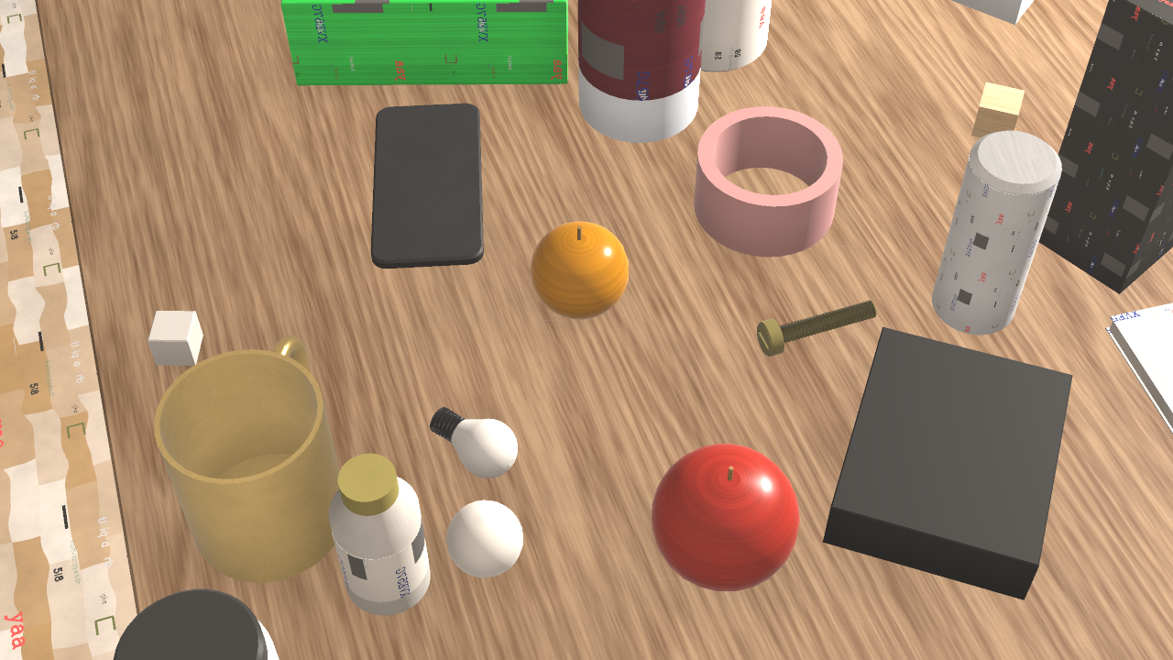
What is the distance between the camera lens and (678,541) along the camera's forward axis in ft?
2.580

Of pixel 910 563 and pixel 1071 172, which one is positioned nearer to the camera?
pixel 910 563

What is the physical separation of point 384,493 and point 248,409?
0.456ft

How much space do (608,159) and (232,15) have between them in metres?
0.337

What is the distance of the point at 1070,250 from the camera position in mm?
979

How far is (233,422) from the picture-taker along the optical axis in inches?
33.55

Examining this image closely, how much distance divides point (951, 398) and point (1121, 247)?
175mm

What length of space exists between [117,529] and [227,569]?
0.808 meters

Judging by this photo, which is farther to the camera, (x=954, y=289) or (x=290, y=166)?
(x=290, y=166)

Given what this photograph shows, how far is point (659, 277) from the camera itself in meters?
0.980

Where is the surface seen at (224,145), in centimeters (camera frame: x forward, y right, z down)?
(106.3, -26.0, -13.3)

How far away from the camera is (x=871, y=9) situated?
3.806 feet

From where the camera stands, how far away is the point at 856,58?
44.19 inches

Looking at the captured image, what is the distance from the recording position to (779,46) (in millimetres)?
1132

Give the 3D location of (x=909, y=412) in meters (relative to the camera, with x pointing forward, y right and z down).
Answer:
(0.860, 0.188, 0.048)

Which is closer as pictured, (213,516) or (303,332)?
(213,516)

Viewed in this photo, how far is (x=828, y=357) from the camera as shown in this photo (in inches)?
36.81
